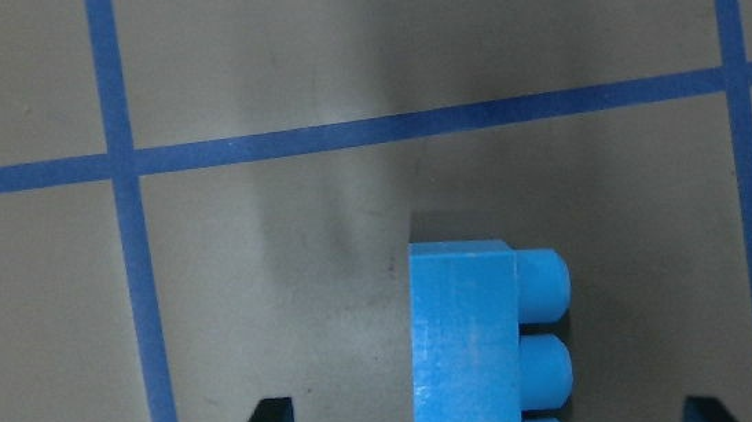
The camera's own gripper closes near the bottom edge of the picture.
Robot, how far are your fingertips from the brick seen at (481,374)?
5.8 cm
